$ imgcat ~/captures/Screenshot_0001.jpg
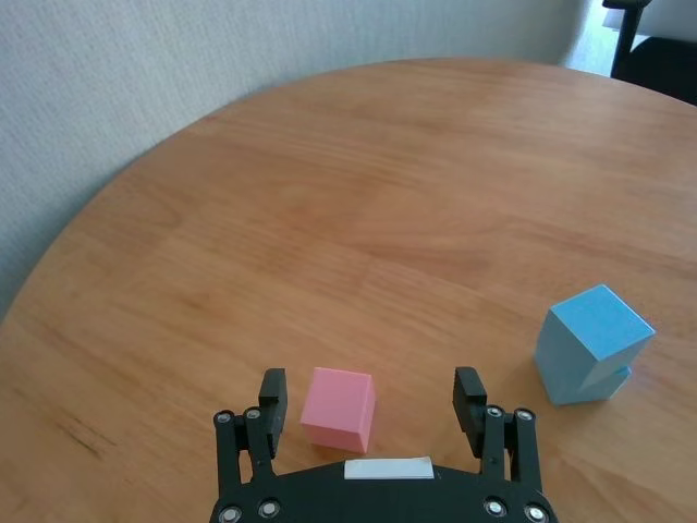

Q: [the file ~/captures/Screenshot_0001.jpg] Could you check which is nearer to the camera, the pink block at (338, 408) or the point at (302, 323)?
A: the pink block at (338, 408)
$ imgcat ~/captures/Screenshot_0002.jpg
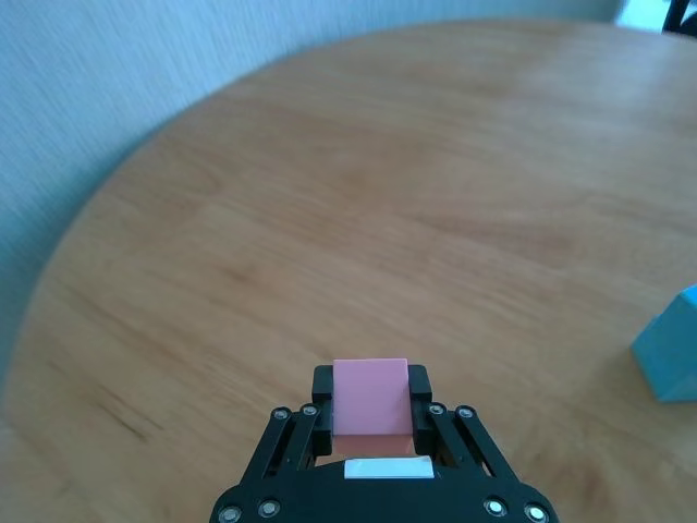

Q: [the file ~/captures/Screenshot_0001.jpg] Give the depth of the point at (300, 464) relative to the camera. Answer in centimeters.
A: 22.1 cm
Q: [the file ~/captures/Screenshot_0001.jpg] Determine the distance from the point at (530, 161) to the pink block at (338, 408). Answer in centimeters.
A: 26.3 cm
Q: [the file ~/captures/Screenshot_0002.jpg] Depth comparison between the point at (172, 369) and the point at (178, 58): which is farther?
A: the point at (178, 58)
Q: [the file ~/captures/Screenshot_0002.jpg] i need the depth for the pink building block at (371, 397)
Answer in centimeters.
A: 16.1 cm
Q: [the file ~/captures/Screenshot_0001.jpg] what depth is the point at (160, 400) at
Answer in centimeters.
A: 25.5 cm
